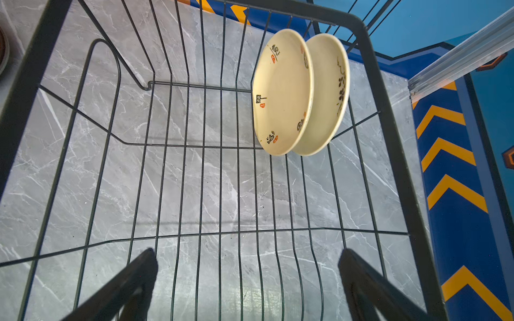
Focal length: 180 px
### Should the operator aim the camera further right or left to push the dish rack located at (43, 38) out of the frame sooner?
right

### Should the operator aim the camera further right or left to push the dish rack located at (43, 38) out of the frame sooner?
right

